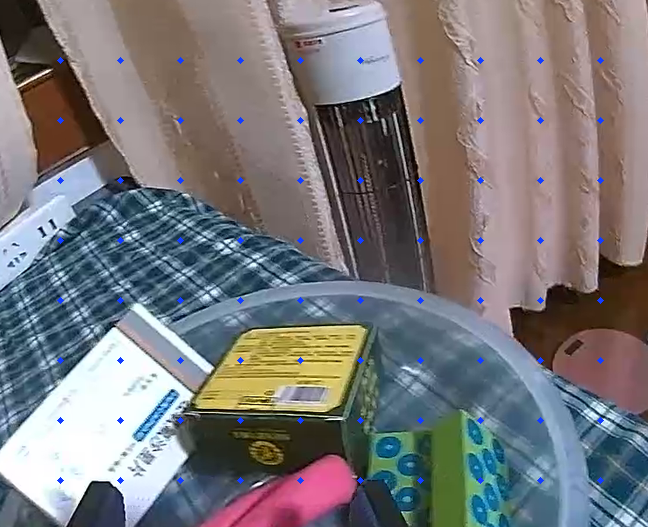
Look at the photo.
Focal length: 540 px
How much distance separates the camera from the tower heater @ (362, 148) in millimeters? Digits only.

626

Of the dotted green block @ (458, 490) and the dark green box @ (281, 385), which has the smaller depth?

dotted green block

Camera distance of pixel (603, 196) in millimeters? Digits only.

1217

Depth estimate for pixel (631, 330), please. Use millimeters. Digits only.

1184

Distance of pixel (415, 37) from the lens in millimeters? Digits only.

752

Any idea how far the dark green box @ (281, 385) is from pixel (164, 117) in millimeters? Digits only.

479

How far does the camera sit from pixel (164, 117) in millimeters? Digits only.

594

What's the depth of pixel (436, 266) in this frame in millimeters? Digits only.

970

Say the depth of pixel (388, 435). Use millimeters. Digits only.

199

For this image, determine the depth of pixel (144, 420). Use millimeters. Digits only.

214

